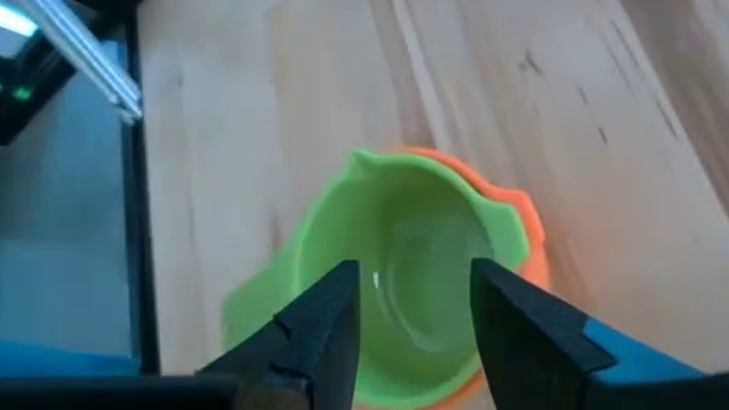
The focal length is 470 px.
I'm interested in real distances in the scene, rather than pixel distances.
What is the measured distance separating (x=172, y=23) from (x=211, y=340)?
248 millimetres

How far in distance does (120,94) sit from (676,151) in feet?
1.24

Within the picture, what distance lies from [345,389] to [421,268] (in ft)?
0.37

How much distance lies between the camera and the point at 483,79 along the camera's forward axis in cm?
20.1

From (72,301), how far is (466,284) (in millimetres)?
369

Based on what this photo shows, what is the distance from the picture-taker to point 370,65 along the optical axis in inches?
9.49

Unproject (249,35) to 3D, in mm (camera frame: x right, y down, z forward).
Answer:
(-75, -112, 307)

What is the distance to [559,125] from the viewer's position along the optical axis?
179 millimetres

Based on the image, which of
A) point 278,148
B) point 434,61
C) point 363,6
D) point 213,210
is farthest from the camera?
point 213,210

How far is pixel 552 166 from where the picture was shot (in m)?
0.18

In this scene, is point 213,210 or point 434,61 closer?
point 434,61

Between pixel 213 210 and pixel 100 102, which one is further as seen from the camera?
pixel 100 102

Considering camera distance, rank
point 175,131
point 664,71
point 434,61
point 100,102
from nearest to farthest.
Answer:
1. point 664,71
2. point 434,61
3. point 175,131
4. point 100,102

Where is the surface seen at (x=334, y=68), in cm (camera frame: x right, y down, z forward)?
(-1.6, -7.5, 25.6)

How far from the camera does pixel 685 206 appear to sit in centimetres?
15.1

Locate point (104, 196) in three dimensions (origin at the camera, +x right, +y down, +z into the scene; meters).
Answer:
(-0.216, -0.007, 0.392)

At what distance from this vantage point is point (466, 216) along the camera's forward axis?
17.8 cm

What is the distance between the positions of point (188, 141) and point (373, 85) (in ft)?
0.53

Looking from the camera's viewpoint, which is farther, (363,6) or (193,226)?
(193,226)

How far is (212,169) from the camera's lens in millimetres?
309

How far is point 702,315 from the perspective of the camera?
144mm

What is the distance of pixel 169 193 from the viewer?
33.7 cm

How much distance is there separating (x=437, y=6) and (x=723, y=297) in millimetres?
167
